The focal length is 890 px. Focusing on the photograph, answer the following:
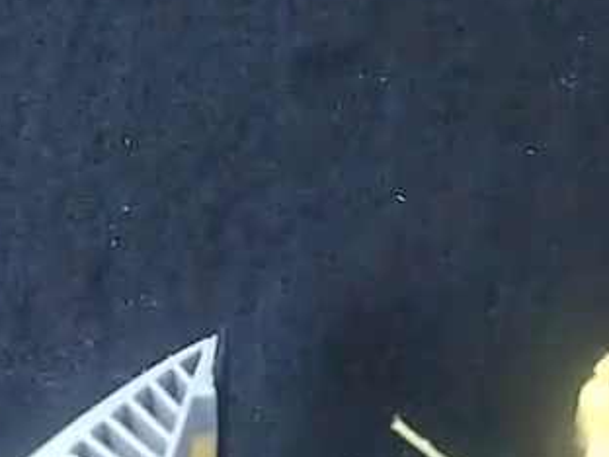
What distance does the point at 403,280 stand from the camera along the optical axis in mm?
162

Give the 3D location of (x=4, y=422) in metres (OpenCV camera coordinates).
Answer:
(-0.053, 0.034, 0.157)

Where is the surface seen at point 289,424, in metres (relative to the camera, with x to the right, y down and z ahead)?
(-0.003, 0.035, 0.156)

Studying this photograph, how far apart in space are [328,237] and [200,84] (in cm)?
4.0

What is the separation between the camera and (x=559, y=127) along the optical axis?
0.169 metres

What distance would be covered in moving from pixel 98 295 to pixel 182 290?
0.015 m

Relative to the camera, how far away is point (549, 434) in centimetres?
15.4

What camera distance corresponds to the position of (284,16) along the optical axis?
6.97 inches

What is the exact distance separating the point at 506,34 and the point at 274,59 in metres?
0.046

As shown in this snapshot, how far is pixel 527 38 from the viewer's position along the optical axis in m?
0.174

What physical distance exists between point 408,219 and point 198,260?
0.040 meters

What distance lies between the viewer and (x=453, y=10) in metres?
0.177

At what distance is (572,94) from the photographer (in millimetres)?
171

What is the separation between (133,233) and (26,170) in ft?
0.079

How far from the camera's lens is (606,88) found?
17.1 centimetres

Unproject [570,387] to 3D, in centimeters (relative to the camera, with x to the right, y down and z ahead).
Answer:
(4.7, 2.8, 15.6)

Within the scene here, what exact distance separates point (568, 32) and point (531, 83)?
13 millimetres

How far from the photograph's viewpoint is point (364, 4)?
0.582 ft
